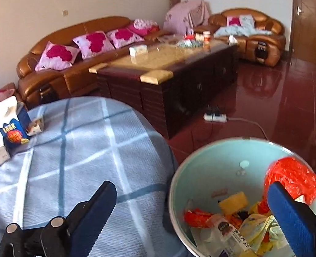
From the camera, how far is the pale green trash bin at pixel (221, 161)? 31.4 centimeters
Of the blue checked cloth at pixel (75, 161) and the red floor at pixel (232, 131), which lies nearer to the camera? The blue checked cloth
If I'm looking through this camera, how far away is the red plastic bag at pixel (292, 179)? 20.3 centimeters
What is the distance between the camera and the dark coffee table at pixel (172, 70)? 110.6 centimeters
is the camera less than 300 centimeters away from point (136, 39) Yes
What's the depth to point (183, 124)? 136.3 centimeters
